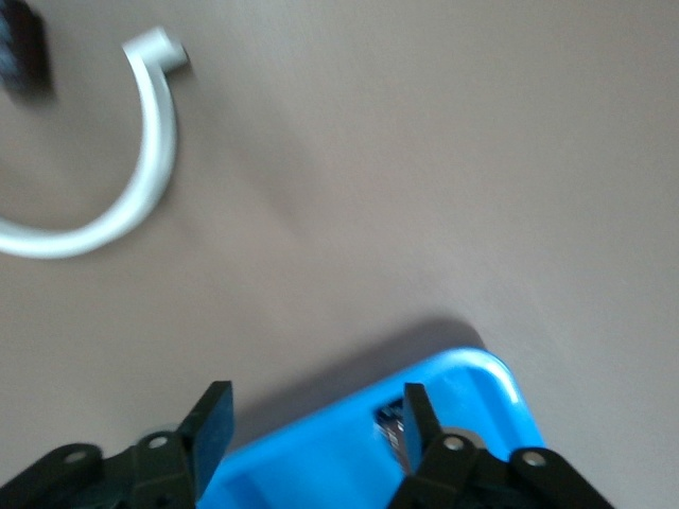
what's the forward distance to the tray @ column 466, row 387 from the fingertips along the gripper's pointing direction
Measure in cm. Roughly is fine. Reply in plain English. The approach-axis offset between the TCP and the tray @ column 466, row 387 is 14 cm.
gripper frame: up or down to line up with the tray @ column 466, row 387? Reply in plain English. In the end effector's frame, pointing straight at the tray @ column 466, row 387 requires the gripper to move down.
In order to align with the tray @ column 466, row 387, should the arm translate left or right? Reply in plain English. In this image, the tray @ column 466, row 387 sits on the gripper's right.
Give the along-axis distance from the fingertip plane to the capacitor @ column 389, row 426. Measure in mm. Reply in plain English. The axial distance from the jaws to the capacitor @ column 389, row 426 is 127 mm.
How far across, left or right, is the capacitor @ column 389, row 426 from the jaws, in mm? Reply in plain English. The lateral shift required before the jaws line up with the capacitor @ column 389, row 426 is 44 mm to the right.
